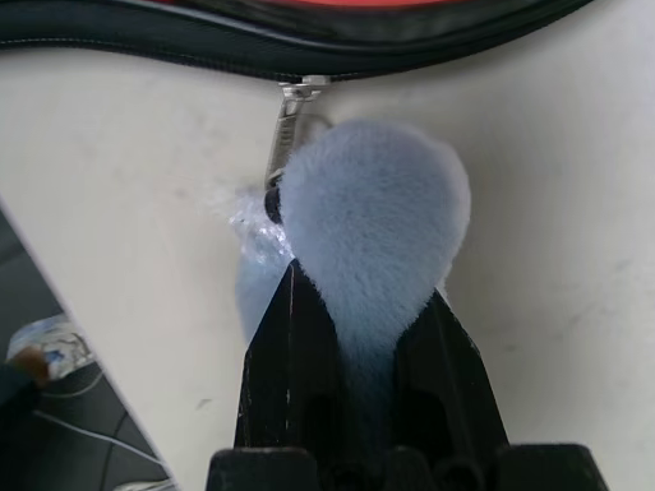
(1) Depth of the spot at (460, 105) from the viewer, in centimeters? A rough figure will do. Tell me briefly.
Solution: Looking through the camera, the spot at (460, 105) is about 14 cm away.
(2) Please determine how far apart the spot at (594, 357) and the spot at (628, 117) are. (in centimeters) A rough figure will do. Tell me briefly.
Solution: Between the spot at (594, 357) and the spot at (628, 117), the distance is 8 cm.
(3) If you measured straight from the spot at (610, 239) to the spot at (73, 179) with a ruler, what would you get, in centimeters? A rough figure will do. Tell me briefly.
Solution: The distance from the spot at (610, 239) to the spot at (73, 179) is 16 cm.
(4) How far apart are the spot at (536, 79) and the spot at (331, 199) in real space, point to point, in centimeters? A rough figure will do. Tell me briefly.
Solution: The real-world distance between the spot at (536, 79) and the spot at (331, 199) is approximately 8 cm.
